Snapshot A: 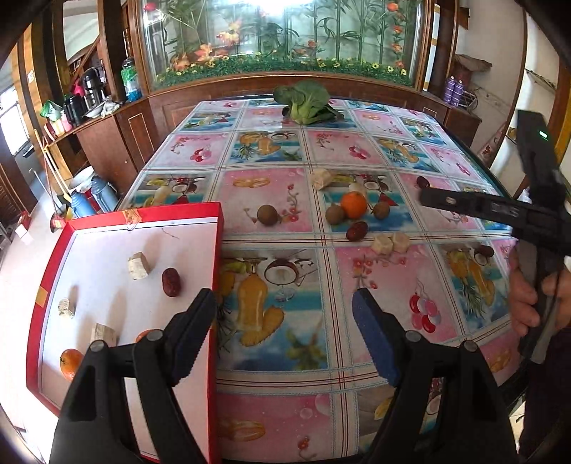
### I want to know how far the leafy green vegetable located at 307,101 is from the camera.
roughly 400 mm

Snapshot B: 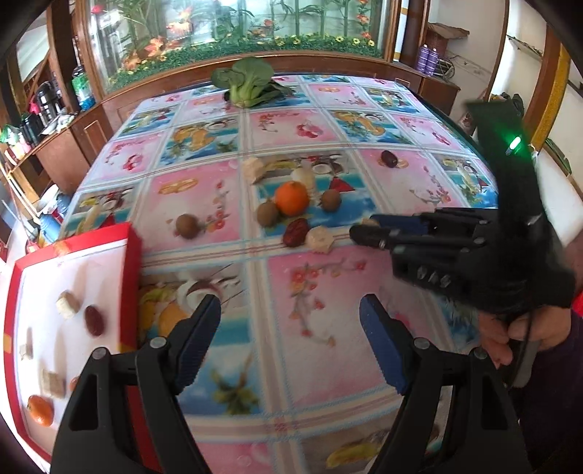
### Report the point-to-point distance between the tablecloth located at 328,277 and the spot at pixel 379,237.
roughly 54 mm

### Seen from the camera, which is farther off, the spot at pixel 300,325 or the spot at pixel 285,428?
the spot at pixel 300,325

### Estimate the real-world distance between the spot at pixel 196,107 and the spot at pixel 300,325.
roughly 466 mm

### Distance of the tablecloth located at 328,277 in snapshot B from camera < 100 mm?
no

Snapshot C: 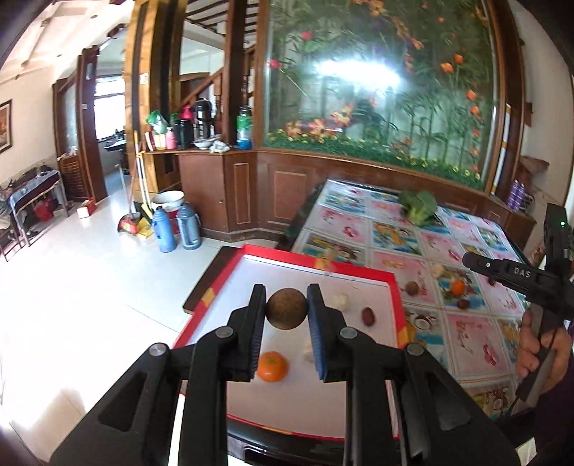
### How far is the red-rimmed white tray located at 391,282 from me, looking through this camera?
roughly 322 mm

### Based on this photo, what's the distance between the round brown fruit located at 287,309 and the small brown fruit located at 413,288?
roughly 318 mm

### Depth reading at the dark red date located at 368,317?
roughly 263 mm

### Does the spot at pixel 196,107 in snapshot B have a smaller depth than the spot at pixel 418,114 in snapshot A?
yes

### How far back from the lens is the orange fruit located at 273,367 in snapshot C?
roughly 189 mm

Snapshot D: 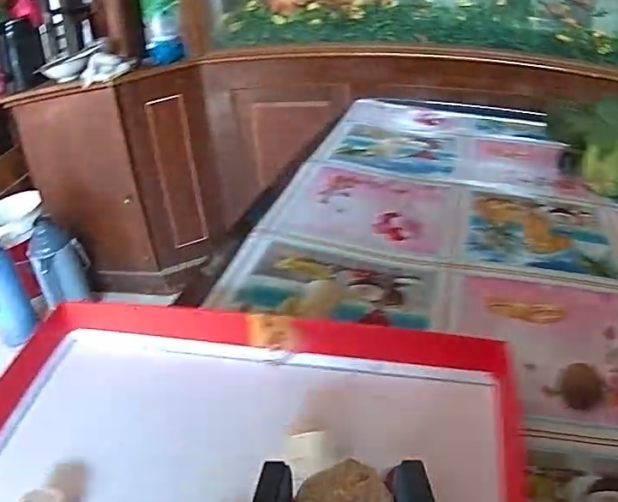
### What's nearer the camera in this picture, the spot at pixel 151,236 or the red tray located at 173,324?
the red tray located at 173,324

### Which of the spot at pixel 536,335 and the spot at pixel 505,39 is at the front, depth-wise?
the spot at pixel 536,335

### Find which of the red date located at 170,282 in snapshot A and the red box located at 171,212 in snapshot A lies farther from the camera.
the red box

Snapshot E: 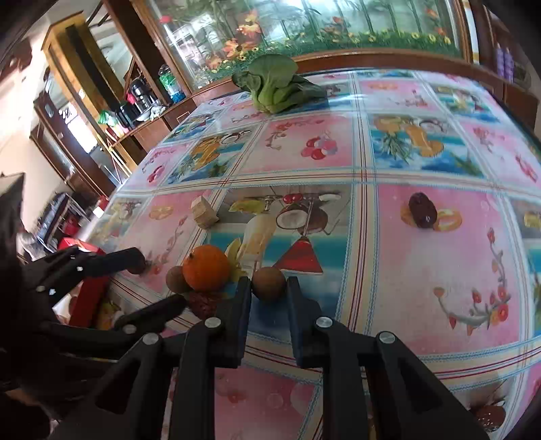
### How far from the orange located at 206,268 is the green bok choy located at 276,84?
roughly 286 mm

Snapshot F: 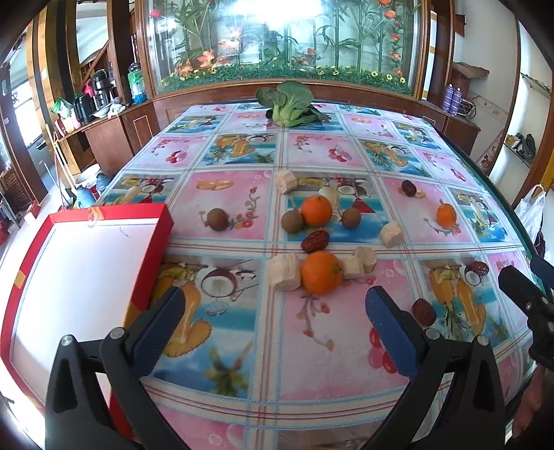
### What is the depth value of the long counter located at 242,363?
roughly 132 mm

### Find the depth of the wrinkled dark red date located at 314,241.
roughly 194 mm

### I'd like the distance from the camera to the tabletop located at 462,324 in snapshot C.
roughly 263 mm

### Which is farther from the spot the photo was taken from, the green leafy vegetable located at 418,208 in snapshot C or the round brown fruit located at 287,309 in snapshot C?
the green leafy vegetable

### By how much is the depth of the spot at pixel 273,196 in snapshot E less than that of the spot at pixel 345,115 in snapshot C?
1052 mm

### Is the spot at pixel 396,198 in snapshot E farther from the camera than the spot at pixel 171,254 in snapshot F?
no

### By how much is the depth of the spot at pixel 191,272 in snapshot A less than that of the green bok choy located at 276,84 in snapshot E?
65 mm

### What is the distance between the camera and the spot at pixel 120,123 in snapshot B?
roughly 921 mm

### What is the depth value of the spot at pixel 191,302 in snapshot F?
roughly 166 mm

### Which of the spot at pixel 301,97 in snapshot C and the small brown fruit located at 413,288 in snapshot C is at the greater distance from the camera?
the spot at pixel 301,97 in snapshot C

